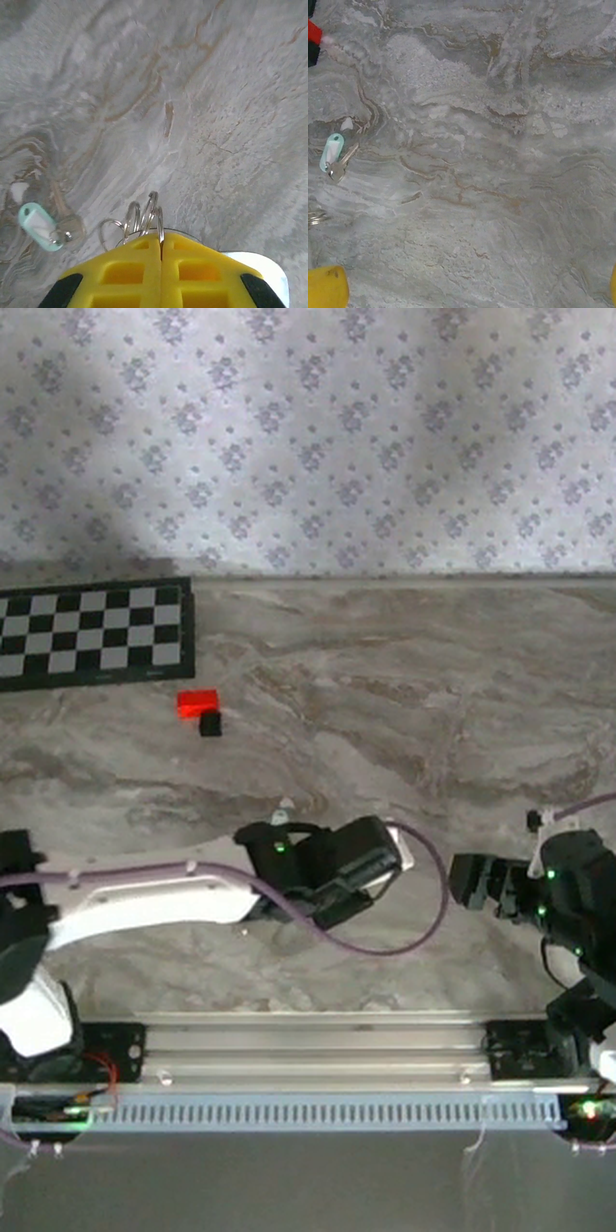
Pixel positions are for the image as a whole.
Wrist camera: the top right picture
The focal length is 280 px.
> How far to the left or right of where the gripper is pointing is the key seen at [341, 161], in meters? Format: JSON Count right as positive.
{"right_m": -0.158}
